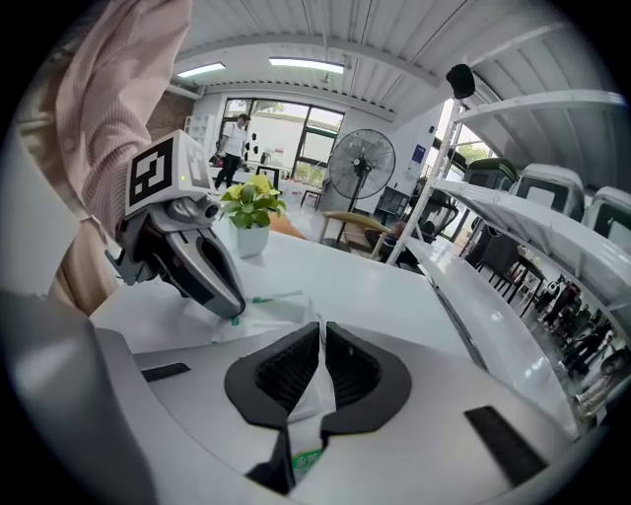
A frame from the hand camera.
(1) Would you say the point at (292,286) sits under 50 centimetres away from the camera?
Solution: Yes
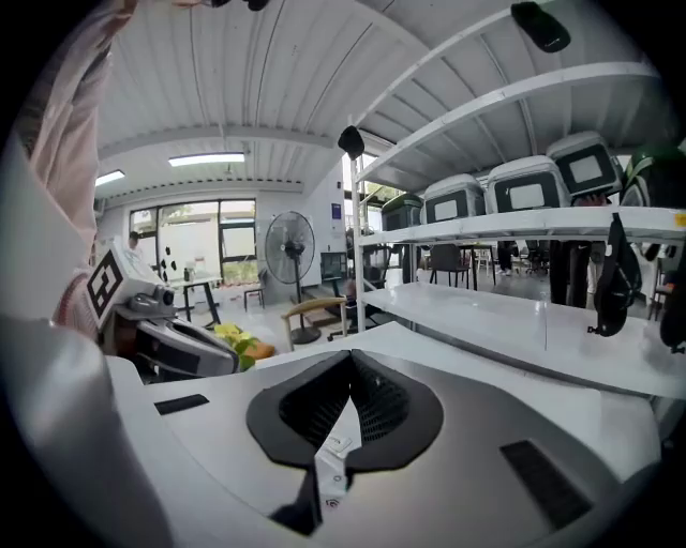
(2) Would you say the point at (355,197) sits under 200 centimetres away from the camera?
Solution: Yes
